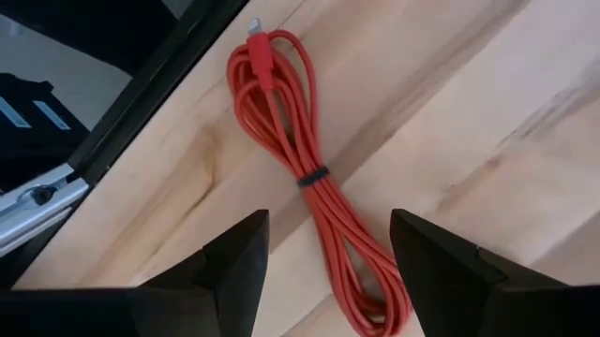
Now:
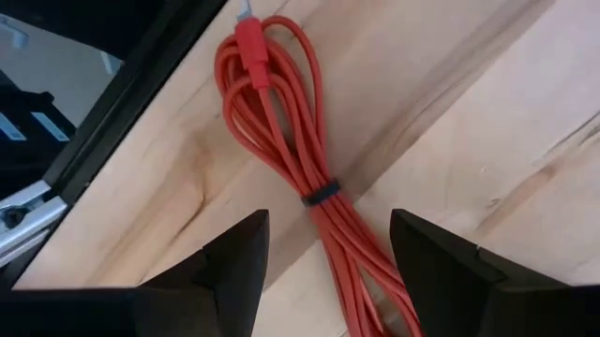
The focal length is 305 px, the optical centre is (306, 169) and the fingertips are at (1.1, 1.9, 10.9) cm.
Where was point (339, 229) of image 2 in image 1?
[328, 207]
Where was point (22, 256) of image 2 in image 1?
[43, 233]
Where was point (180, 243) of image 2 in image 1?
[191, 219]
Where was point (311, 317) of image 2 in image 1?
[303, 282]
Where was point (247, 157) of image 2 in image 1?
[252, 147]
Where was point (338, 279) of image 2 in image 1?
[327, 248]
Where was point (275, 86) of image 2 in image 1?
[278, 88]
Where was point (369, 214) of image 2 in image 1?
[352, 194]
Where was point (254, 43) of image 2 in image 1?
[262, 53]
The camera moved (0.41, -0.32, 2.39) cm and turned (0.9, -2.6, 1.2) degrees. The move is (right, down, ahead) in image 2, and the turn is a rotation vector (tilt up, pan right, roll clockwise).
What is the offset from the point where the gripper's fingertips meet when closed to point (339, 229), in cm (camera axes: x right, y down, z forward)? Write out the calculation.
In image 1: (328, 207)
Lens distortion: small
Corrected for the turn = (328, 207) rotated by (-0.9, 2.6, -1.2) degrees = (343, 211)
Parallax in y = 211 - 229 = -18 px
Pixels from centre = 211 - 169 = 42 px
Depth = (focal length * move down - pixels from centre * move ahead) / parallax = (305 * (-0.32) - 42 * 2.39) / (-18) = (-97.6 - 100.38) / (-18) = -197.98 / (-18) = 11.0 cm
Right of the camera = (x - centre x) * depth / focal length = (339 - 306) * 11.0 / 305 = 1.2 cm
Down from the camera = (y - centre y) * depth / focal length = (229 - 169) * 11.0 / 305 = 2.2 cm
From the fingertips = (right, down, depth) - fingertips = (1.2, 2.2, 11.0) - (1.1, 1.9, 10.9) = (0.1, 0.3, 0.1) cm
Between the fingers? yes
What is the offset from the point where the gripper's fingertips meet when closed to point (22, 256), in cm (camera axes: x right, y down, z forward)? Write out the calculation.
In image 1: (43, 233)
Lens distortion: small
Corrected for the turn = (43, 233) rotated by (-0.9, 2.6, -1.2) degrees = (67, 241)
Parallax in x = 67 - 22 = 45 px
Pixels from centre = 67 - 306 = -239 px
Depth = (focal length * move right - pixels from centre * move ahead) / parallax = (305 * 0.41 - (-239) * 2.39) / 45 = (125.05 - (-571.21)) / 45 = 696.26 / 45 = 15.5 cm
Right of the camera ≈ -14.6 cm
Down from the camera ≈ 4.5 cm
From the fingertips = (right, down, depth) - fingertips = (-14.6, 4.5, 15.5) - (1.1, 1.9, 10.9) = (-15.7, 2.6, 4.6) cm
Between the fingers? no
